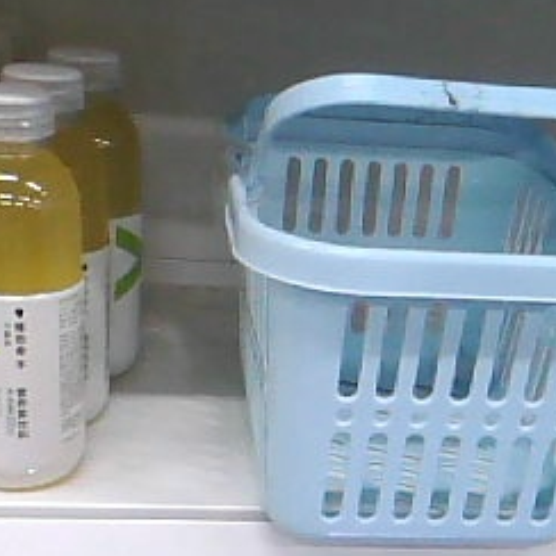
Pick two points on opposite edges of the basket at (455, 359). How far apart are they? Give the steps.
Actual size ≈ 21.0 cm
Edges: (451, 545), (463, 83)
Size in pixels = √((463 - 451)² + (545 - 83)²) = 462 px
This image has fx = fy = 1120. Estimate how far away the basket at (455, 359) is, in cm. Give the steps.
Depth = focal length · actual size / size in pixels = 1120 · 21.0 / 462 = 50.9 cm
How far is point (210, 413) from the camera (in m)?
0.649
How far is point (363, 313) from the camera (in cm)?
46.3
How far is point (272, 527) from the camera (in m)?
0.545
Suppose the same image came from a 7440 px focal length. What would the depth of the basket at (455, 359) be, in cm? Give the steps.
Depth = focal length · actual size / size in pixels = 7440 · 21.0 / 462 = 338.2 cm
